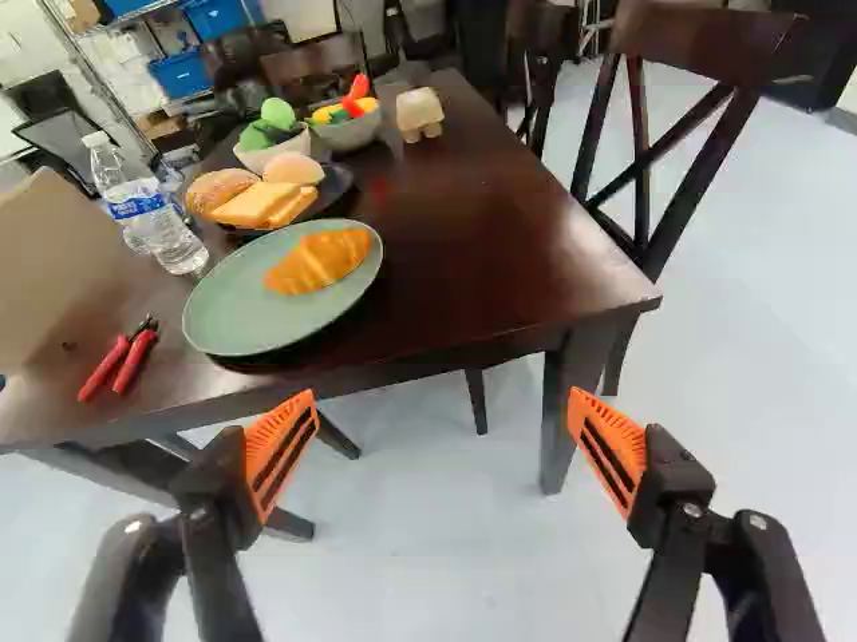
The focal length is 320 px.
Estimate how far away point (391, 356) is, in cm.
29.7
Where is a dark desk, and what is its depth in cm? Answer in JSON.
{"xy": [482, 226], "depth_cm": 41.6}
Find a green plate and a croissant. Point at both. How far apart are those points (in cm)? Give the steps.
Green plate: pixel (222, 309), depth ≈ 38.0 cm
Croissant: pixel (322, 261), depth ≈ 36.5 cm
Difference across the image ≈ 13.6 cm
Depth difference = 38.0 − 36.5 = 1.5 cm
Total distance = √(difference across the image² + depth difference²) = √(13.6² + 1.5²) = 13.7 cm
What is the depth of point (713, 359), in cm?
94.4
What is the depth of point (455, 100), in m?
0.823
